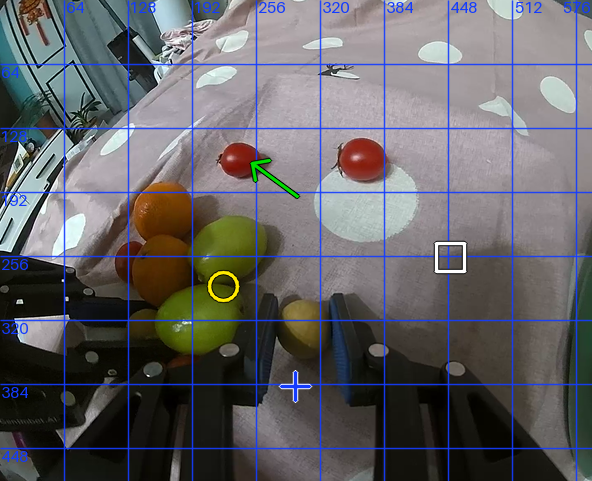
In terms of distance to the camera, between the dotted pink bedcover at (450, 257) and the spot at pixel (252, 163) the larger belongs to the spot at pixel (252, 163).
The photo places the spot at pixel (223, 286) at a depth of 0.122 m.
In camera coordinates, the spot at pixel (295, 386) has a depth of 0.110 m.
